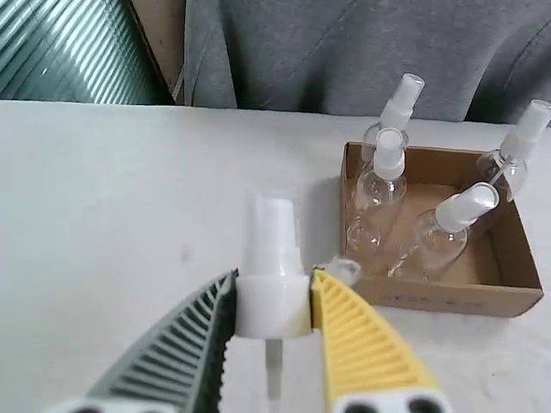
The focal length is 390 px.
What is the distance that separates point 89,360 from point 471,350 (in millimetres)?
316

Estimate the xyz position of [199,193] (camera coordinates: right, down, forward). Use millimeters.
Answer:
(-84, -15, 422)

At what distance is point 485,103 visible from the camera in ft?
1.693

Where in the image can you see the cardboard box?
(448,297)

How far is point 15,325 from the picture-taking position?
331 mm

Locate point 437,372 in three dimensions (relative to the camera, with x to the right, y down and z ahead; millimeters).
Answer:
(131, 134, 318)

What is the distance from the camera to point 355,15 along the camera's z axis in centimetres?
41.3

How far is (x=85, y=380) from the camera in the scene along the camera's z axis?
306mm

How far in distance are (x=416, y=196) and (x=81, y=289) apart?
34.7cm

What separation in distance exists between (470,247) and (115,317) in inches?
13.36

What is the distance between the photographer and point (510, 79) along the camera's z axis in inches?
18.95

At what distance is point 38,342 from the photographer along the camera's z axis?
1.059 feet

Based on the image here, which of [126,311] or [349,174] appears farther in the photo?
[349,174]

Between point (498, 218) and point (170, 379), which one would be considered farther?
point (498, 218)

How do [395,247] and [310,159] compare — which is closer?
[395,247]

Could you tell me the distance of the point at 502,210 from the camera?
36.7cm

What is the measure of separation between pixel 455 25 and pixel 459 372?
0.334 metres

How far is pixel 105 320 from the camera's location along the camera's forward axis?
0.336 meters
